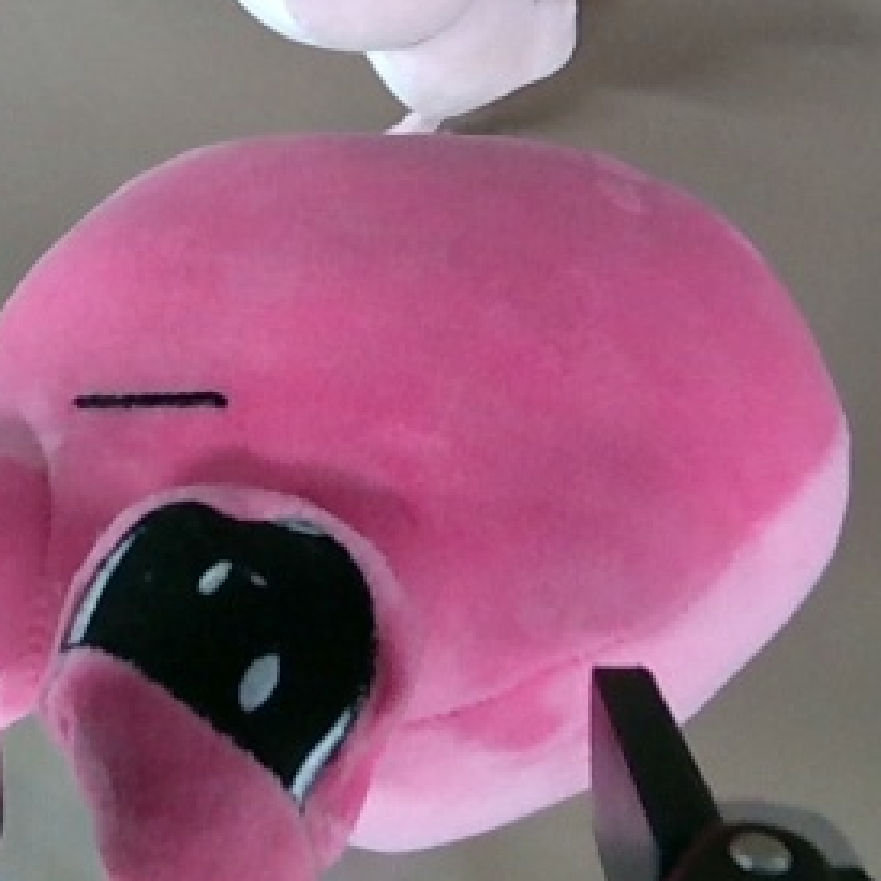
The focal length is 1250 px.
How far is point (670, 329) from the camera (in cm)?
20.1
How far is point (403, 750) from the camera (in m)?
0.19
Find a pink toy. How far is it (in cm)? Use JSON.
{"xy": [371, 435], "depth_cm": 18.7}
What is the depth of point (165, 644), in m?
0.16
